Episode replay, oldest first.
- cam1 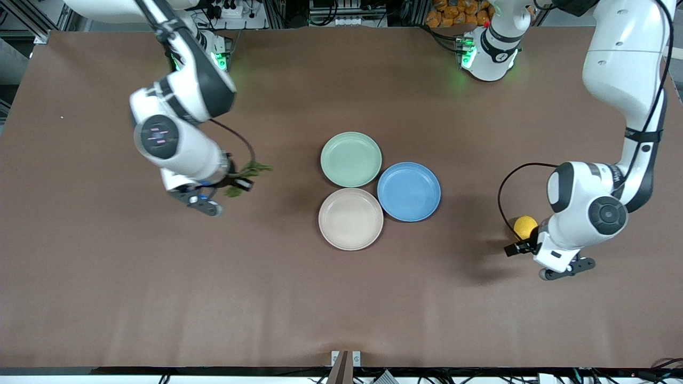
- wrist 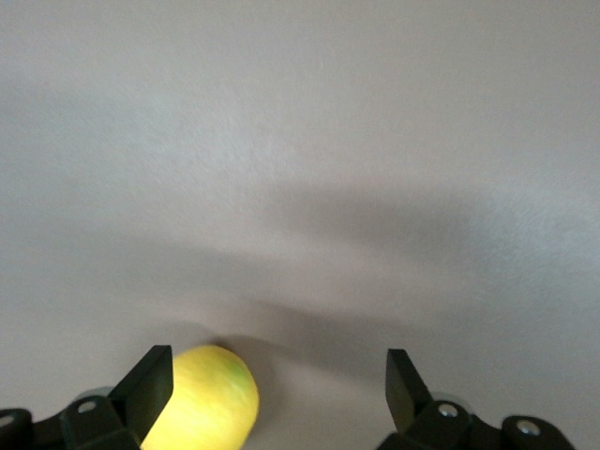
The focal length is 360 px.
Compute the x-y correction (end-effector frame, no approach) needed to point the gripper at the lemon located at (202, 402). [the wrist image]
Needs 38mm left and 23mm down to point at the lemon located at (202, 402).
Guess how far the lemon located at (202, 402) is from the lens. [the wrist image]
Its depth is about 176mm.
